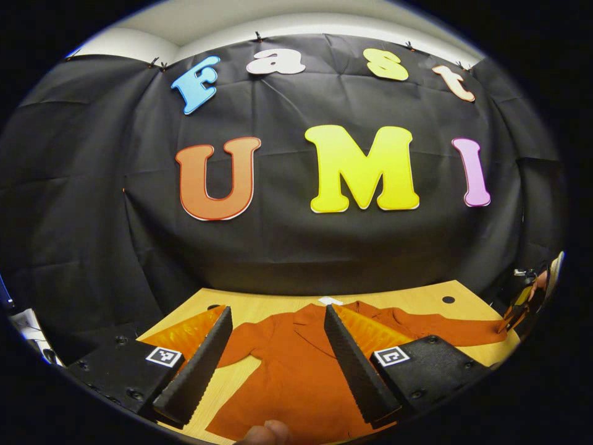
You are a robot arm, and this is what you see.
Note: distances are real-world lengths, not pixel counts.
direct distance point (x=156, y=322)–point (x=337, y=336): 0.938 m
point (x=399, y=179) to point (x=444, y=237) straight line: 0.288 m
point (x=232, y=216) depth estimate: 0.589 m
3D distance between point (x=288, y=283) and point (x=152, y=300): 0.611 m
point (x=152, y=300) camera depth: 0.626 m
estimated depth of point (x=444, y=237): 0.545 m
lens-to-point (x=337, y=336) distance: 0.105 m
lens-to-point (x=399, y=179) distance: 0.531 m
